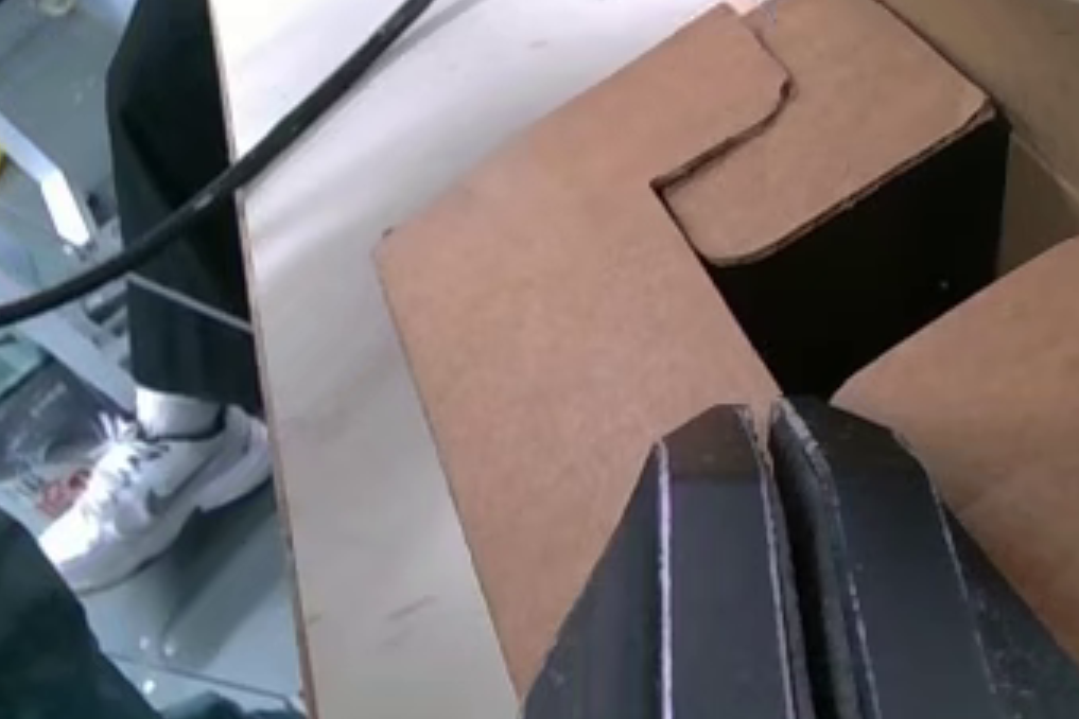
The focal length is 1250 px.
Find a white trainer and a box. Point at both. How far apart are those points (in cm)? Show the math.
White trainer: at (148, 485), depth ~ 127.4 cm
Box: at (997, 192), depth ~ 13.8 cm
Difference in the image plane ~ 57.6 cm
Depth difference = 127.4 - 13.8 = 113.6 cm
Total distance = sqrt(difference in the image plane**2 + depth difference**2) = sqrt(57.6**2 + 113.6**2) = 127.4 cm
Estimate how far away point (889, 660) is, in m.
0.064
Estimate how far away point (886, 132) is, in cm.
13.5
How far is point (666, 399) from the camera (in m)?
0.124
